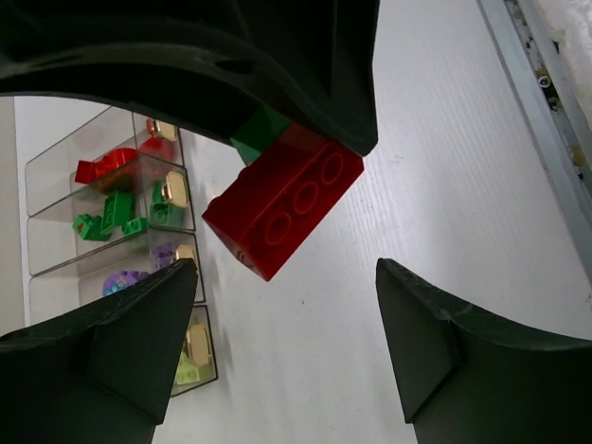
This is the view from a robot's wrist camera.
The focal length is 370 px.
the point at (57, 212) z distance from camera ... 0.48 metres
depth reading for the point at (26, 433) ... 0.06 metres
closer to viewer the point at (298, 285) vs the point at (508, 113) ... the point at (508, 113)
the point at (26, 433) to the point at (271, 374) straight line ... 0.31 metres
the point at (271, 374) distance from lens ... 0.35 metres
the point at (436, 257) depth ... 0.29 metres
the point at (237, 66) observed depth ... 0.08 metres
